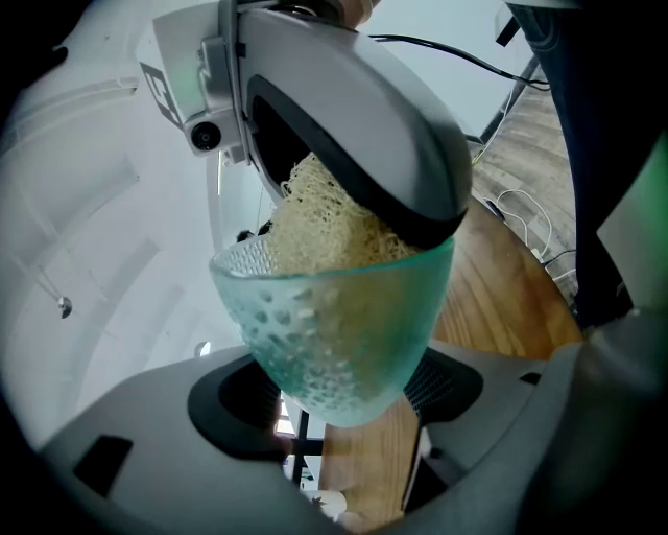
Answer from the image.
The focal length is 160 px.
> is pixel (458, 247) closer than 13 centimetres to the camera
No.
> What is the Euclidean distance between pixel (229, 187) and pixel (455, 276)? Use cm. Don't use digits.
Four hundred twenty-two centimetres.
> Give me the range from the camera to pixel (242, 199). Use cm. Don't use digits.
Three hundred thirty-three centimetres.
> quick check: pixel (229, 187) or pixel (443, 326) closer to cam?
Pixel (443, 326).
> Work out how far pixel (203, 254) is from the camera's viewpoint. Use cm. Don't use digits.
Two hundred centimetres.
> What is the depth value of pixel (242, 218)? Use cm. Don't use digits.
Three hundred sixty-five centimetres.
